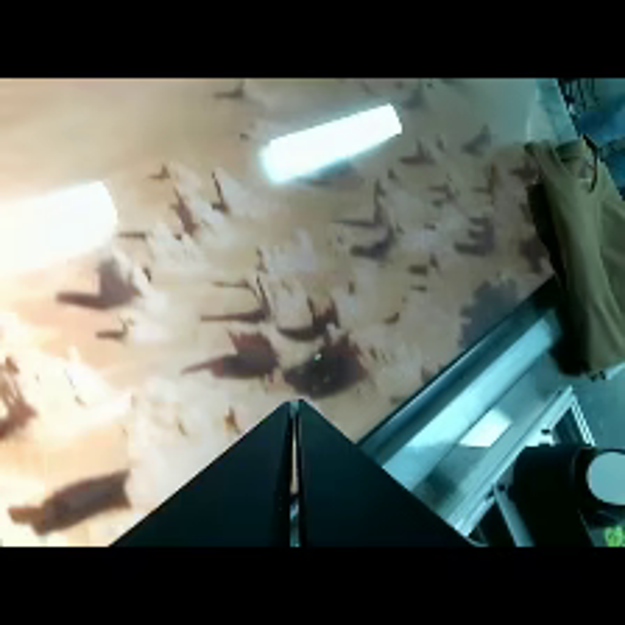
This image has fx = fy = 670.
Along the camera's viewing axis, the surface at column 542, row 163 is 0.966m out.
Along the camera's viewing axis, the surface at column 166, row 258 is 0.538m out.
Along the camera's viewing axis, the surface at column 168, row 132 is 0.559m out.
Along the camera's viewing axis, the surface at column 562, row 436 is 0.890m out.
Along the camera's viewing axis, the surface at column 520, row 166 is 0.960m out.
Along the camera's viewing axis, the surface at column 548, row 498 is 0.734m out.
